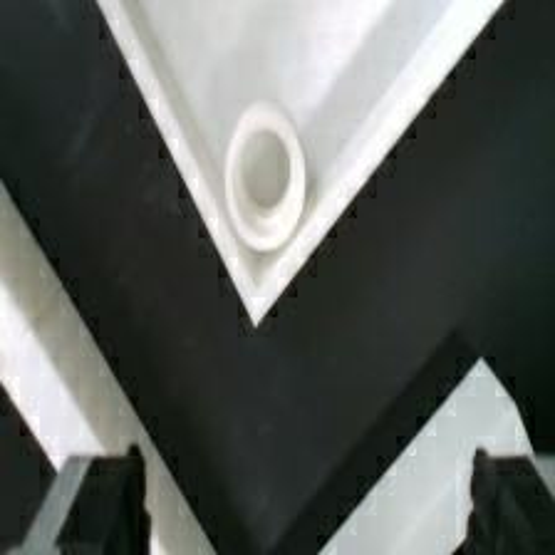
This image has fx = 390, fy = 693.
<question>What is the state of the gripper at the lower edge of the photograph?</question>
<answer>Open, with its fingers apart</answer>
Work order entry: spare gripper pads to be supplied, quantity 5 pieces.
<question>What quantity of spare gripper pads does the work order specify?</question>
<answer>5 pieces</answer>
<question>I want to know how far the point at [199, 127] is from the camera.</question>
<answer>Depth: 178 mm.</answer>
<question>How far back from the lens is the point at [338, 132]?</question>
<answer>182 mm, roughly.</answer>
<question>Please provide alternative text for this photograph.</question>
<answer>A white ring-shaped object rests in the corner of a white tray on a dark surface.</answer>
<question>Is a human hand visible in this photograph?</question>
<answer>No, no human hand is visible.</answer>
